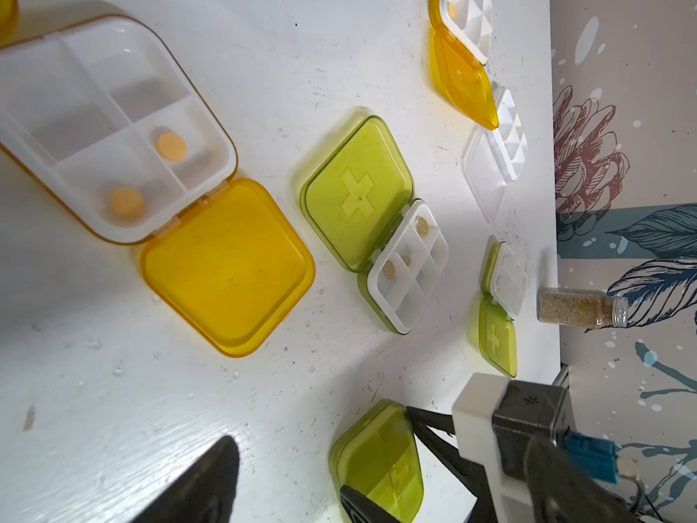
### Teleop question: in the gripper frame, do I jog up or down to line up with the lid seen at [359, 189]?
Up

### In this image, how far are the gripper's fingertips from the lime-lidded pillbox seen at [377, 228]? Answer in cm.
17.4 centimeters

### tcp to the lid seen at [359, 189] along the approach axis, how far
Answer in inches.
6.7 inches

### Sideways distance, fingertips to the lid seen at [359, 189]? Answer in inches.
Left 0.6 inches

